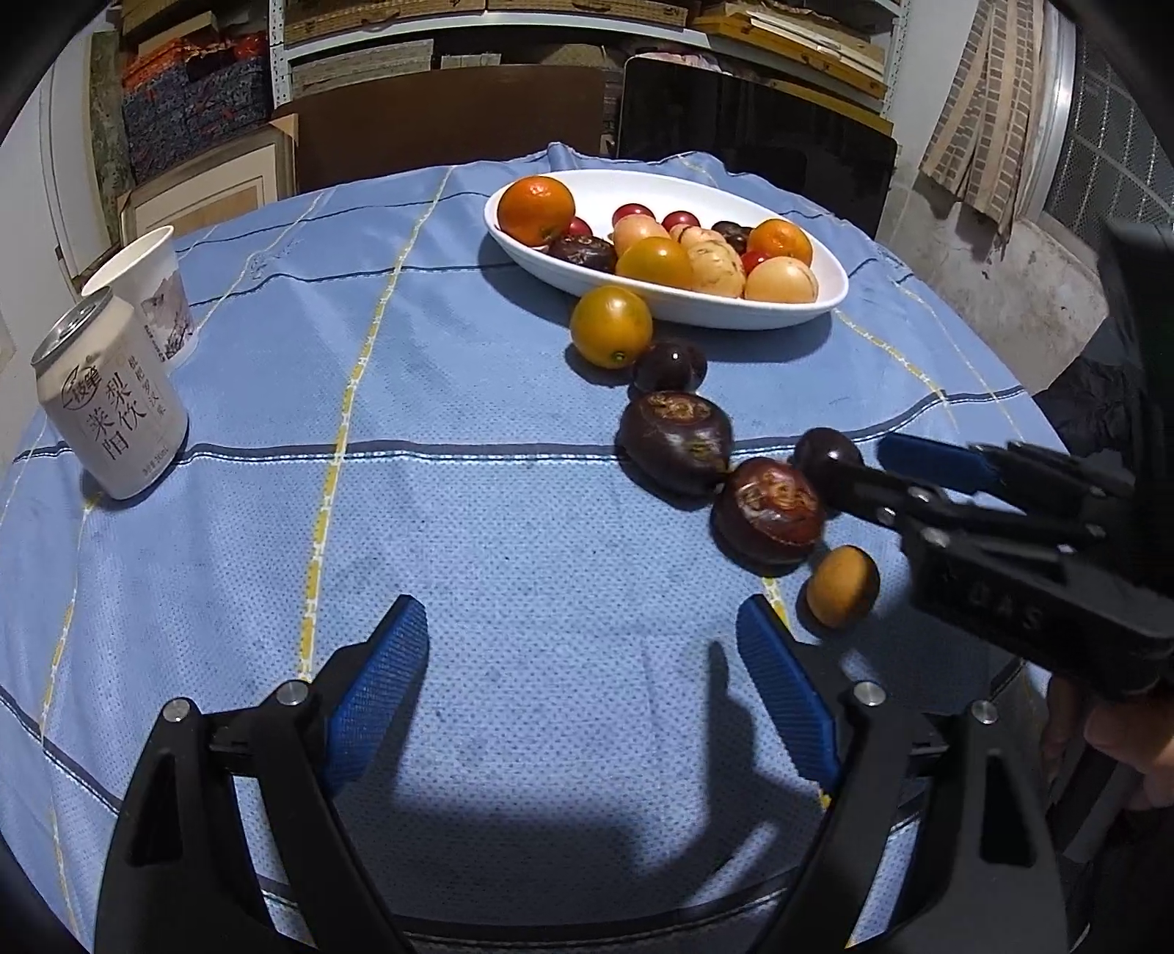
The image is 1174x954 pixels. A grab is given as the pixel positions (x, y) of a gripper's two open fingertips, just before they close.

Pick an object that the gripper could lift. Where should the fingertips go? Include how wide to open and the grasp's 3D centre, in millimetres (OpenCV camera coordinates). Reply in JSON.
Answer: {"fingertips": [[754, 589], [898, 611]], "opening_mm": 64, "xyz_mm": [89, 42, 137]}

